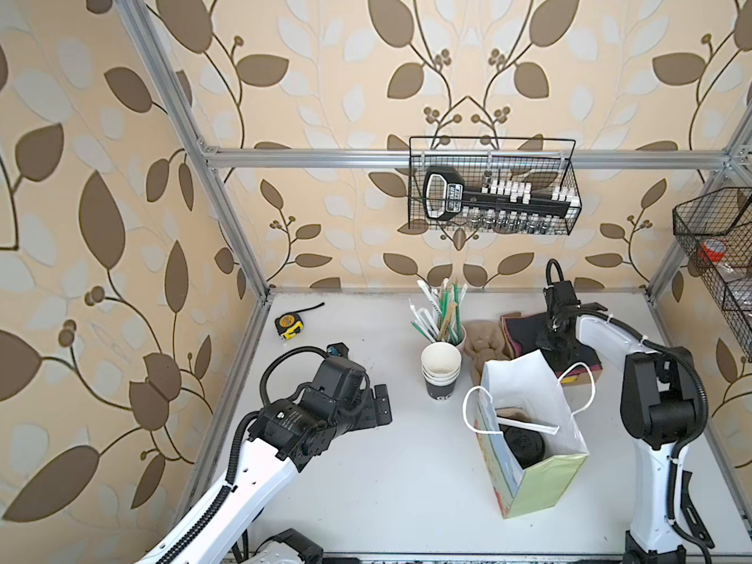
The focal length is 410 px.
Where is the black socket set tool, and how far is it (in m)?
(446, 197), 0.858 m
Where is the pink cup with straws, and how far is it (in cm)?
(444, 323), 93.4 cm
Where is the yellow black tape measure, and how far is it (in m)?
(287, 325), 1.110 m
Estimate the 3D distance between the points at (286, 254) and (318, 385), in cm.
72.9
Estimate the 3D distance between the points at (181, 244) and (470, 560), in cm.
88.4
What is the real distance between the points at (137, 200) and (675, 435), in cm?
100.6
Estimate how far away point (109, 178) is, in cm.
69.0
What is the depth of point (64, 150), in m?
0.613
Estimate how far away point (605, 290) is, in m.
1.249
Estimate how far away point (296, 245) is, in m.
1.138
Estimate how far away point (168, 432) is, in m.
0.853
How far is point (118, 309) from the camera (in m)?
0.715
